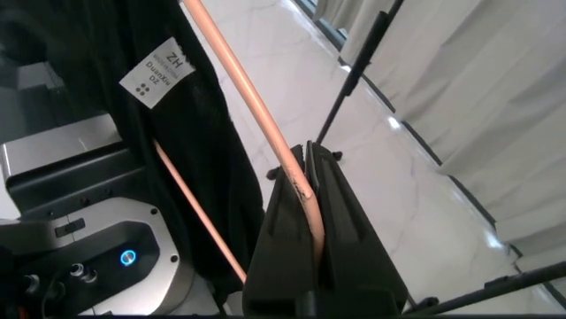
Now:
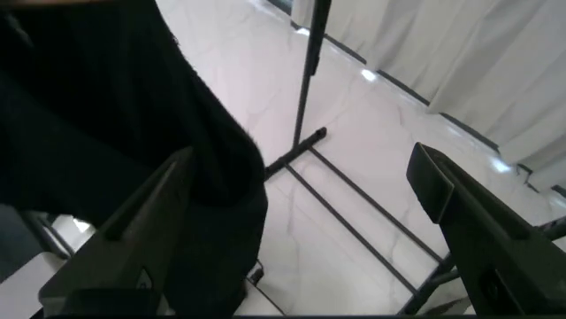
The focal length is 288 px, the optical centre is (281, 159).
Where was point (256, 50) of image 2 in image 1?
[301, 70]
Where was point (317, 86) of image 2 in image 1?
[346, 117]
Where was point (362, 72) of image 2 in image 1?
[389, 118]
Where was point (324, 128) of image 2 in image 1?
[340, 153]
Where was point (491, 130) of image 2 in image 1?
[492, 205]
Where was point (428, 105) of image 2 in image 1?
[440, 165]
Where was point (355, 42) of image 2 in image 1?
[391, 91]
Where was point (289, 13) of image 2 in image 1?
[339, 50]
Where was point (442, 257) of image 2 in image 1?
[415, 302]
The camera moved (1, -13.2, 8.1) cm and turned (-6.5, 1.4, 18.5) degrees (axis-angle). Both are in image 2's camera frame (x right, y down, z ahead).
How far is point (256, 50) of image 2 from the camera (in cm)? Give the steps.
Same point in image 1: (301, 70)
Lens distortion: small
With the camera's turn undone = (301, 70) rotated by (6.5, -1.4, -18.5) degrees = (259, 33)
Disparity in y = 33 - 50 = -17 px
Pixels from centre = 33 - 159 = -126 px
Depth = (focal length * move down - pixels from centre * move ahead) / disparity = (288 * (-13.2) - (-126) * 8.1) / (-17) = (-3801.6 - (-1020.6)) / (-17) = -2781 / (-17) = 163.6 cm
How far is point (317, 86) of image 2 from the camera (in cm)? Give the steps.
Same point in image 1: (346, 117)
Lens distortion: small
With the camera's turn undone = (346, 117) rotated by (6.5, -1.4, -18.5) degrees = (318, 66)
Disparity in y = 66 - 86 = -20 px
Pixels from centre = 66 - 159 = -93 px
Depth = (focal length * move down - pixels from centre * move ahead) / disparity = (288 * (-13.2) - (-93) * 8.1) / (-20) = (-3801.6 - (-753.3)) / (-20) = -3048.3 / (-20) = 152.4 cm
